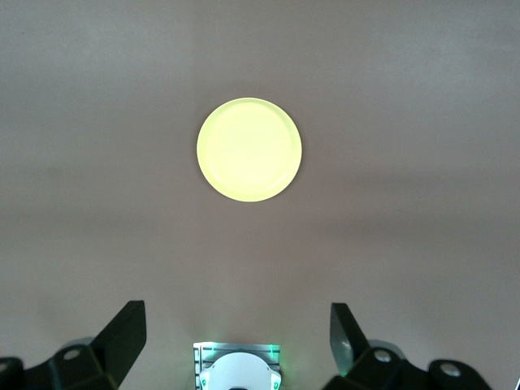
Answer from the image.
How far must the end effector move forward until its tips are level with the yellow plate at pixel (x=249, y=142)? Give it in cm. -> 41.4 centimeters ahead.
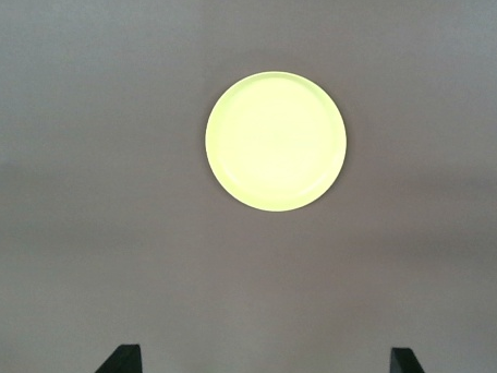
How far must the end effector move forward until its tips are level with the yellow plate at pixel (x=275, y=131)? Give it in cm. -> 41.4 centimeters ahead.
